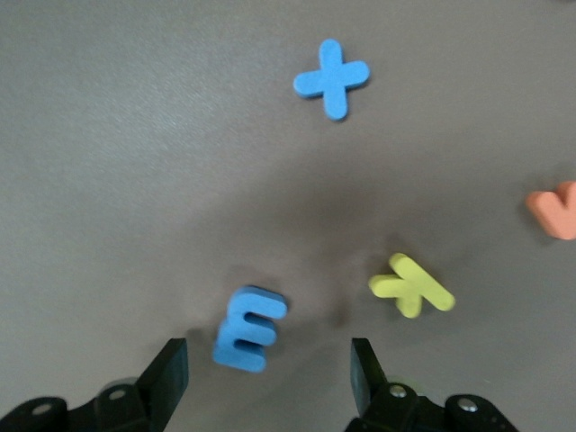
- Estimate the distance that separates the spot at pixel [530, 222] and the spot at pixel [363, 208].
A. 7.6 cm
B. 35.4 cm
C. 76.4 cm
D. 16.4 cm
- A.
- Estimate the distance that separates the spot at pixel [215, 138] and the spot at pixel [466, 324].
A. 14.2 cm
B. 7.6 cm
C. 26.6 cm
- A.
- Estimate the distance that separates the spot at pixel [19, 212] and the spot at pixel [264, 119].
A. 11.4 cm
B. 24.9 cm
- A.
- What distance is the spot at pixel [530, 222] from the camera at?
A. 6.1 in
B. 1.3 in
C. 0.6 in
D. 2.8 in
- A.
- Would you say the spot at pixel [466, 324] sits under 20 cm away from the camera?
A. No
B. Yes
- B.
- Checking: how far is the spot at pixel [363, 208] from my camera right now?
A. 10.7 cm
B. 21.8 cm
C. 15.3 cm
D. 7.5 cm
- C.
